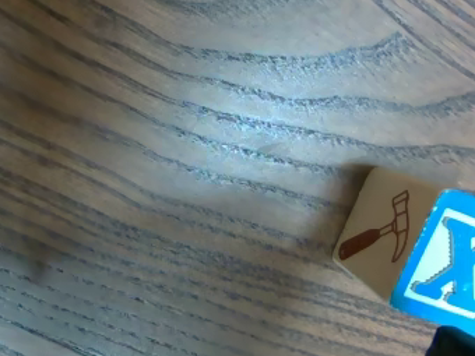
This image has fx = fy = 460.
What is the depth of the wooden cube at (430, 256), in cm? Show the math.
True span ≈ 3.1 cm
Edge pixels: (409, 311), (458, 189)
Apparent span = √((458 - 409)² + (311 - 189)²) = 131 px
Depth = focal length · true span / apparent span = 460 · 3.1 / 131 = 10.9 cm
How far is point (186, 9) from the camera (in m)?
0.116
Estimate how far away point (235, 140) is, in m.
0.125
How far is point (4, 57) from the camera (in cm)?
11.3
